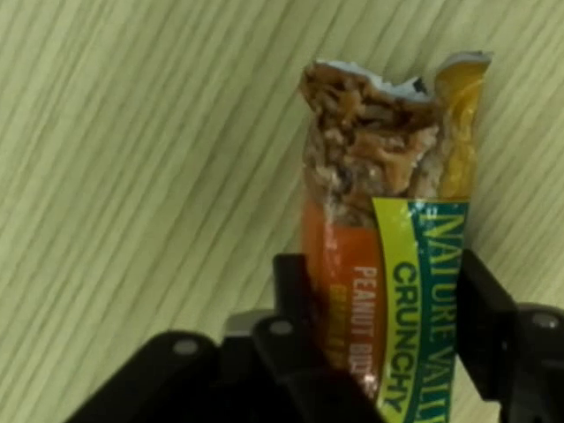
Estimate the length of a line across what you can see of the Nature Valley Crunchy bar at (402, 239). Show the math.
Real size ≈ 3.7 cm
Opposite edges: (303, 228), (462, 246)
Size in pixels = √((462 - 303)² + (246 - 228)²) = 160 px
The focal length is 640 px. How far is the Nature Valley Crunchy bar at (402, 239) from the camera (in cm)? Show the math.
Depth = focal length · real size / size in pixels = 640 · 3.7 / 160 = 14.8 cm
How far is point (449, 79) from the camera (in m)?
0.149
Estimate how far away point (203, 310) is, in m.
0.181
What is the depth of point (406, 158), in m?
0.145
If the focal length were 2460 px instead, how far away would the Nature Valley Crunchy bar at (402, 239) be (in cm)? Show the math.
Depth = focal length · real size / size in pixels = 2460 · 3.7 / 160 = 56.9 cm
